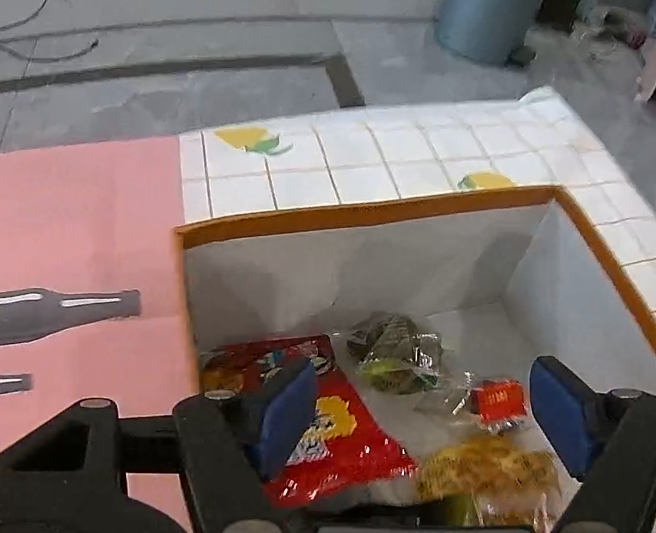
> Out of the red packet at (345, 449) and the surface at (583, 157), which one is the farther away?
the surface at (583, 157)
> From the camera's viewpoint, is the surface at (212, 29) closer in than the green wrapped snack at (399, 353)? Answer yes or no.
no
> Taking depth into account, what's the distance between the surface at (622, 49) and the yellow packet at (491, 478)? [cm]
181.2 centimeters
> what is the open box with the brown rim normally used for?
it's used for holding and storing things.
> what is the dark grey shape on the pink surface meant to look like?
a bottle
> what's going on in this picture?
a gripper with blue pads is reaching over an open white box that has several packaged items inside.
> how far is the red packet at (345, 449) from the green wrapped snack at (399, 353) in real life
[cm]
6.3 centimeters
